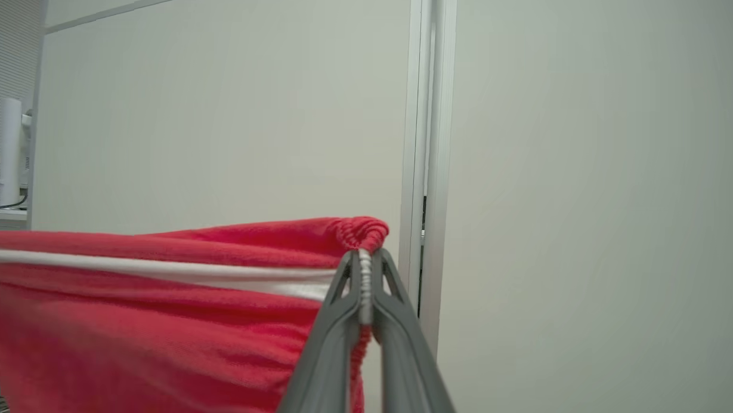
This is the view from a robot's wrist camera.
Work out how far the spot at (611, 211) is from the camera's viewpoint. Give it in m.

The spot at (611, 211) sits about 0.406 meters away.

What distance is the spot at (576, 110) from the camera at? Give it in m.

Roughly 0.432 meters from the viewpoint.

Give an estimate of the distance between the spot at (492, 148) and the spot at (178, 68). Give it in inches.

It comes to 25.1 inches.

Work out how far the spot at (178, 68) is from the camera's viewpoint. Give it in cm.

It's about 62.2 centimeters away.

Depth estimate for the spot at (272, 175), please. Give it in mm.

Depth: 551 millimeters.

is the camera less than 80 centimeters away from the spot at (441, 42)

Yes

